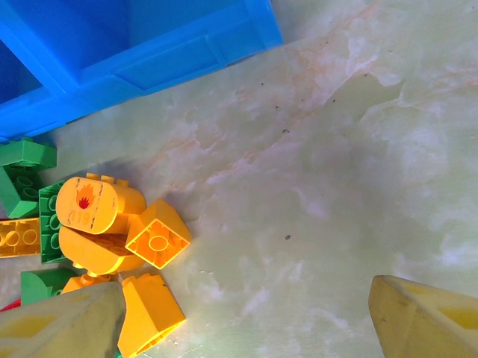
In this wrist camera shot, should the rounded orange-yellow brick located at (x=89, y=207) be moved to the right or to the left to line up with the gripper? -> Right
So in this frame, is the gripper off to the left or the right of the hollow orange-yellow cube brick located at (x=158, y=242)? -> Right
